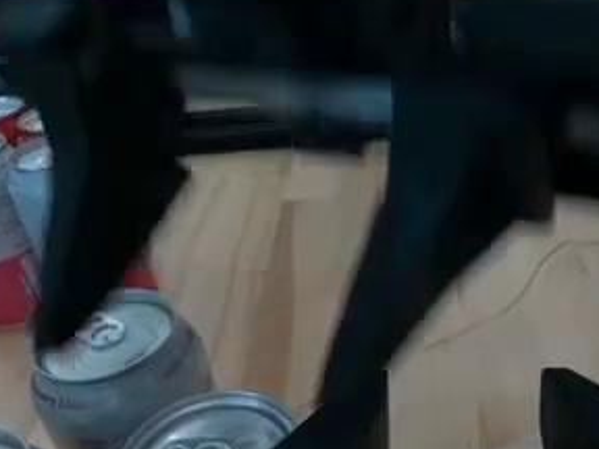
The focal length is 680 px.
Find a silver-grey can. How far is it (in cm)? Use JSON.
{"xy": [129, 368], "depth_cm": 25.2}
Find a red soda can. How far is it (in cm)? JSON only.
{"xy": [32, 163], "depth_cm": 39.0}
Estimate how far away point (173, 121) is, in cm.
21.3
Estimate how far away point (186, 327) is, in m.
0.287
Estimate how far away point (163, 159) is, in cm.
20.9
